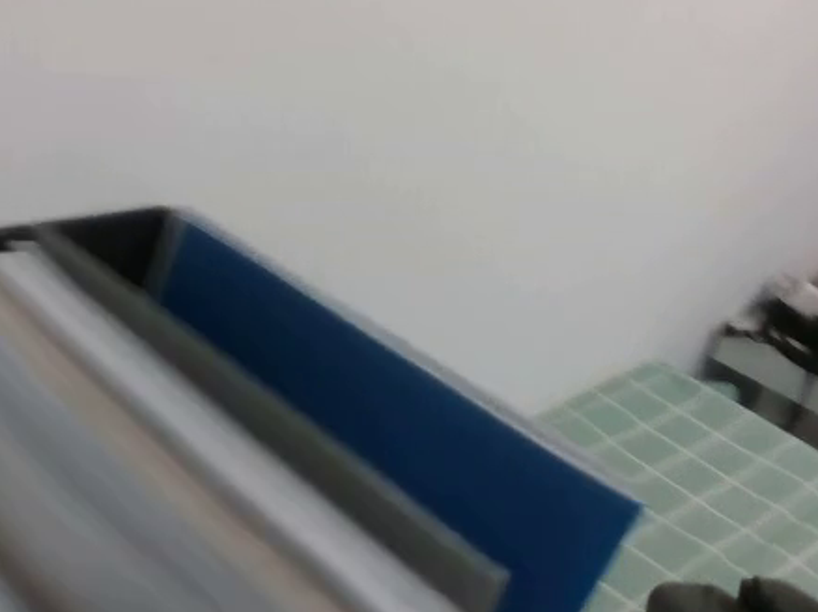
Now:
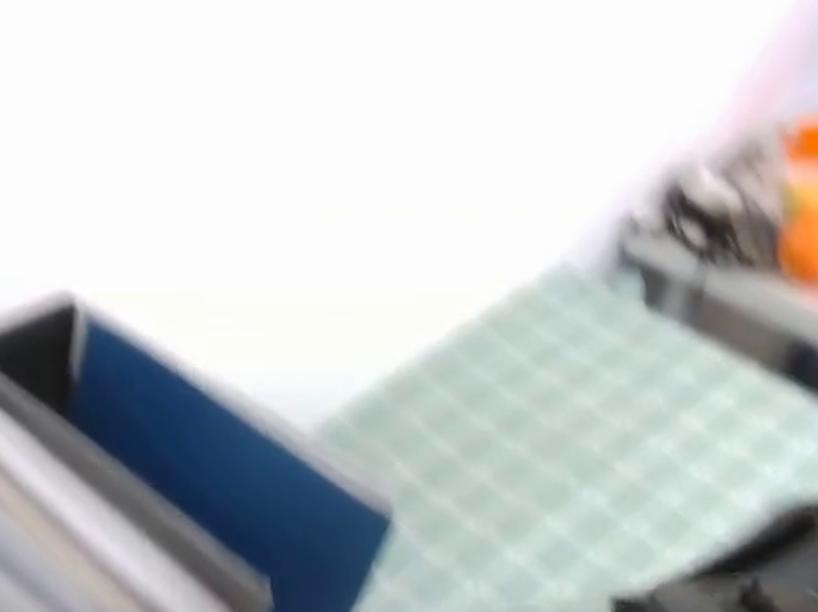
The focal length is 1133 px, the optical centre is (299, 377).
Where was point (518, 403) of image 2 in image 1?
hidden
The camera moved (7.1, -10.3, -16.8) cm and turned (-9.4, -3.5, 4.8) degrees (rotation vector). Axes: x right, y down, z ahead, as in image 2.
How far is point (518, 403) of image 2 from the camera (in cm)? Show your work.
Same point in image 1: hidden, so can't triangulate
Estimated depth ≈ 102.6 cm
